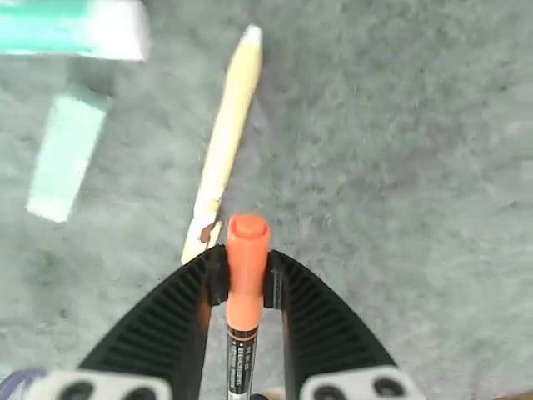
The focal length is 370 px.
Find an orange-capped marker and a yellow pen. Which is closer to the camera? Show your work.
Orange-capped marker: at (247, 250), depth: about 11.8 cm
Yellow pen: at (227, 142), depth: about 16.7 cm
Compare the depths: 11.8 < 16.7
Answer: orange-capped marker
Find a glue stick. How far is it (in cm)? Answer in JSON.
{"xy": [75, 30], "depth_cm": 13.3}
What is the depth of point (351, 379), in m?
0.075
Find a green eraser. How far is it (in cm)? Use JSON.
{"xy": [67, 155], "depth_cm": 16.2}
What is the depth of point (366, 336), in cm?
9.0
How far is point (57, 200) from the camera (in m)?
0.176
